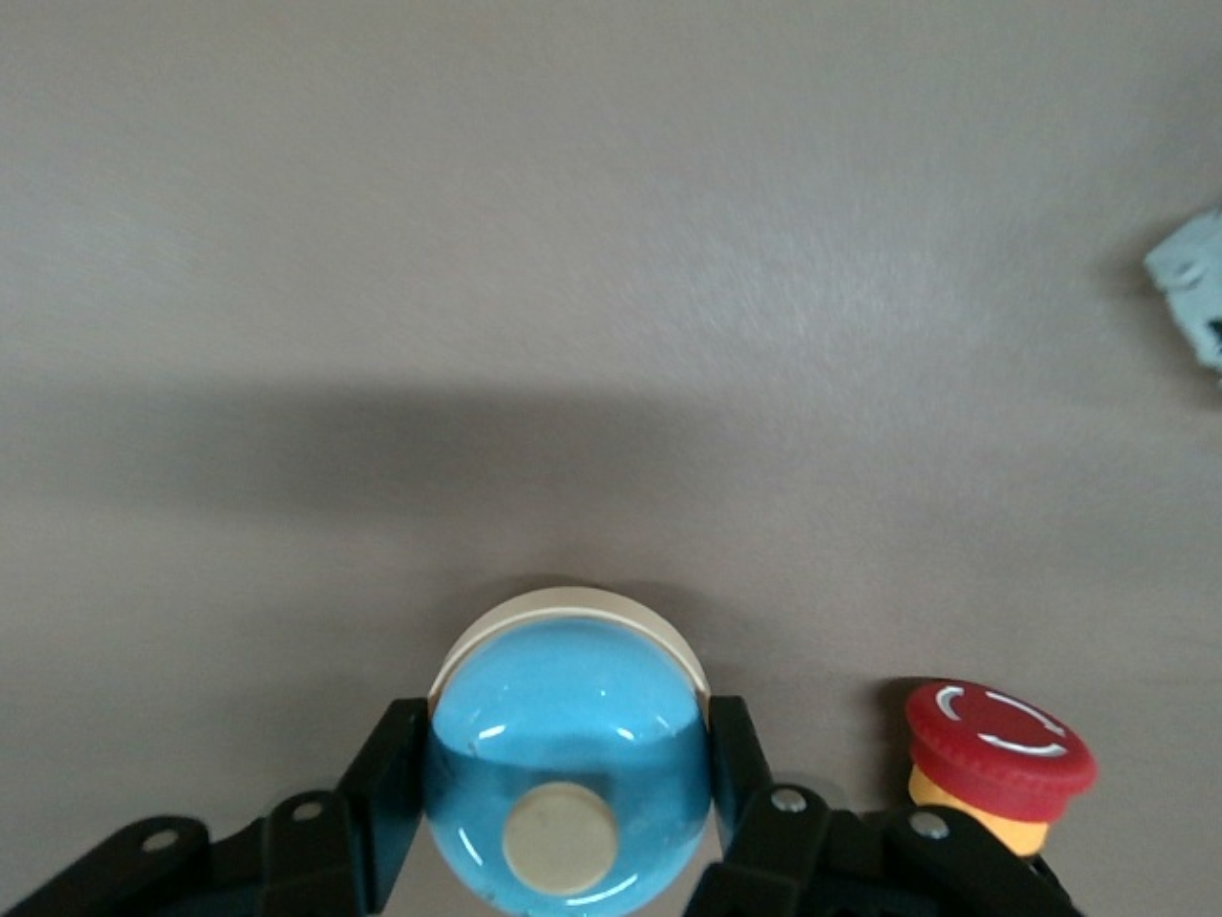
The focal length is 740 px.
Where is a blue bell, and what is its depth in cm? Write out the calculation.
Position in the image: (568, 753)
Edge pixels: (426, 751), (711, 751)
Size in the image = 711 - 426 = 285 px
Actual size: about 5.3 cm
Distance from the camera = focal length * actual size / size in the image = 740 * 5.3 / 285 = 13.8 cm
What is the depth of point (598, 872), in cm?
12.2
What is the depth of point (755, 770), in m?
0.124
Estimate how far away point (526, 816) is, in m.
0.122
